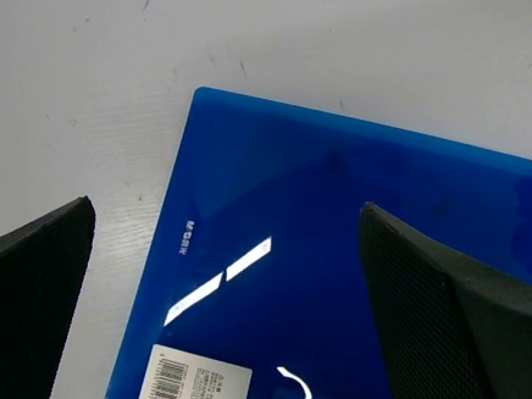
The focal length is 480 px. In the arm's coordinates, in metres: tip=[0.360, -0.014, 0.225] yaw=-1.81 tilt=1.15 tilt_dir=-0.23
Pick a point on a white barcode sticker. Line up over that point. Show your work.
White barcode sticker: at (192, 393)
Spot straight below the gripper: (236, 250)
Offset right in the picture ≈ -0.028 m
Offset up in the picture ≈ -0.096 m
Picture right, in the arm's axes = (cos(yaw), sin(yaw)) = (cos(-1.81), sin(-1.81)) = (-0.237, -0.972)
Picture up, in the arm's axes = (-sin(yaw), cos(yaw)) = (0.972, -0.237)
Move = offset right * picture right + offset up * picture up = -0.028 * (-0.237, -0.972) + (-0.096) * (0.972, -0.237) = (-0.087, 0.050) m
Goal = tip + move = (0.360, -0.014) + (-0.087, 0.050) = (0.273, 0.036) m
Distance to move = sqrt((-0.087)^2 + 0.050^2) = 0.100 m
Lined up to begin with (within 0.02 m)? 0.100 >= 0.02, so no
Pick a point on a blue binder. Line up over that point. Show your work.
Blue binder: at (251, 283)
Spot straight below the gripper: (236, 250)
Offset right in the picture ≈ 0.012 m
Offset up in the picture ≈ -0.024 m
Picture right, in the arm's axes = (cos(yaw), sin(yaw)) = (cos(-1.81), sin(-1.81)) = (-0.237, -0.972)
Picture up, in the arm's axes = (-sin(yaw), cos(yaw)) = (0.972, -0.237)
Move = offset right * picture right + offset up * picture up = 0.012 * (-0.237, -0.972) + (-0.024) * (0.972, -0.237) = (-0.026, -0.006) m
Goal = tip + move = (0.360, -0.014) + (-0.026, -0.006) = (0.334, -0.020) m
Distance to move = sqrt((-0.026)^2 + (-0.006)^2) = 0.027 m
Lined up to begin with (within 0.02 m)? 0.027 >= 0.02, so no
